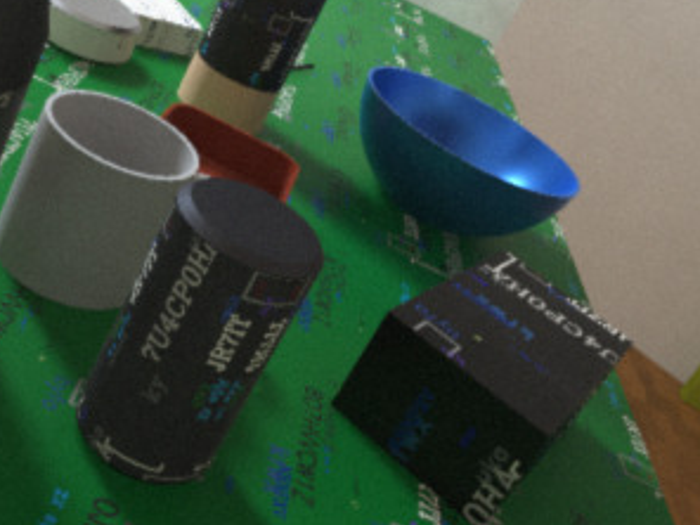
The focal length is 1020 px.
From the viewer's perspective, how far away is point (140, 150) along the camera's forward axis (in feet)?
1.833

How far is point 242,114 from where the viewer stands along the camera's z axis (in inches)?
31.76

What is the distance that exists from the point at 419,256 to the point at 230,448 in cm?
33.2

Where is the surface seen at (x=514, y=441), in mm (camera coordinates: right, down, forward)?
(79, 86, 514)

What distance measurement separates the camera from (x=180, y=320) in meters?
0.399

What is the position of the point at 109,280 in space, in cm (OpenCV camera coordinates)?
(-12.2, 0.9, 51.5)

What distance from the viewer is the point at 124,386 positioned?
418mm

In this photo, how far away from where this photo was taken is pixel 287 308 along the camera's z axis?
407 mm

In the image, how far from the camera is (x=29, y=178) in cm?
49.7

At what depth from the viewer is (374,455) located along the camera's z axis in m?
0.542

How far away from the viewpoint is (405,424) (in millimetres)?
540

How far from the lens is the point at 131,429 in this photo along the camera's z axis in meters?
0.422

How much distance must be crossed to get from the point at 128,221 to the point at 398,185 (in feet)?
1.147

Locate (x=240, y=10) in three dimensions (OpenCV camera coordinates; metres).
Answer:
(-0.084, -0.193, 0.770)

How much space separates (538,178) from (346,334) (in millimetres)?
347
